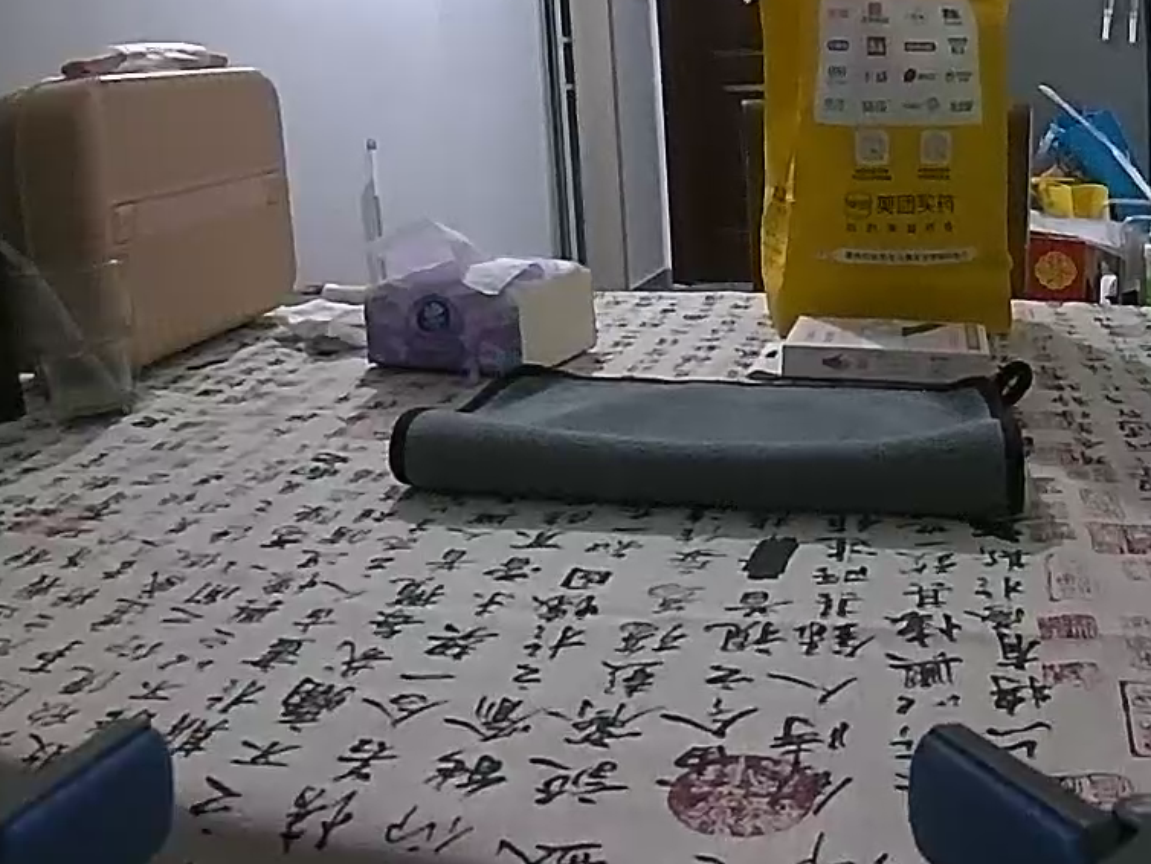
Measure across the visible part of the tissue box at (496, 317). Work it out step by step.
True size ≈ 16.0 cm
Edges: (365, 324), (592, 312)
Apparent size = √((592 − 365)² + (324 − 312)²) = 227 px
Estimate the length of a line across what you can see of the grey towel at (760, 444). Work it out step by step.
True size ≈ 28.7 cm
Edges: (391, 448), (1021, 442)
Apparent size = √((1021 − 391)² + (448 − 442)²) = 630 px
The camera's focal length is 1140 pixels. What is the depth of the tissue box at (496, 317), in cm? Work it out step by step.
Distance = focal length × true size ÷ apparent size = 1140 × 16.0 ÷ 227 = 80.4 cm
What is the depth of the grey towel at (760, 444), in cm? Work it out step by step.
Distance = focal length × true size ÷ apparent size = 1140 × 28.7 ÷ 630 = 51.9 cm
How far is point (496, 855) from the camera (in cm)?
27.6
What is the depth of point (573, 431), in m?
0.523
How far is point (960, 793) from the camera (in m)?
0.117
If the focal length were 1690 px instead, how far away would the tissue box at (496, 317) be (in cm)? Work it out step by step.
Distance = focal length × true size ÷ apparent size = 1690 × 16.0 ÷ 227 = 119.1 cm
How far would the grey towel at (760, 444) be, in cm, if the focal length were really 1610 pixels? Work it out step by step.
Distance = focal length × true size ÷ apparent size = 1610 × 28.7 ÷ 630 = 73.3 cm
